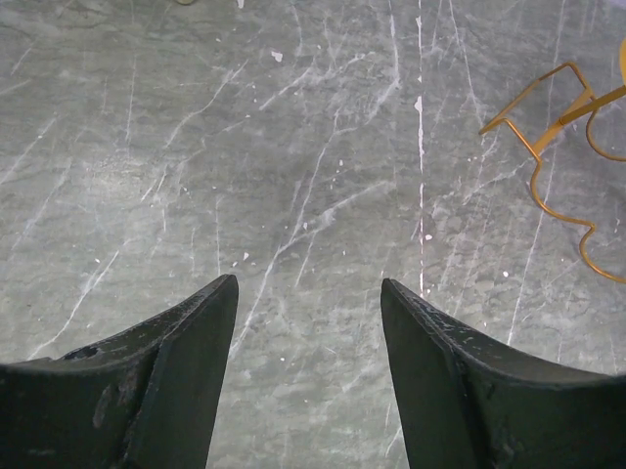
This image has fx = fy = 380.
| estimated depth of the spot at (235, 107) | 38.7 cm |
| 3D distance between the spot at (552, 84) and the rack seen at (553, 130) | 12.7 cm |
| the rack seen at (553, 130) range from camera | 47.0 cm |
| the spot at (527, 221) range from camera | 48.1 cm |
| the spot at (552, 84) distance from viewpoint | 54.8 cm |
| measured distance the spot at (193, 404) to the spot at (604, 275) | 58.4 cm |
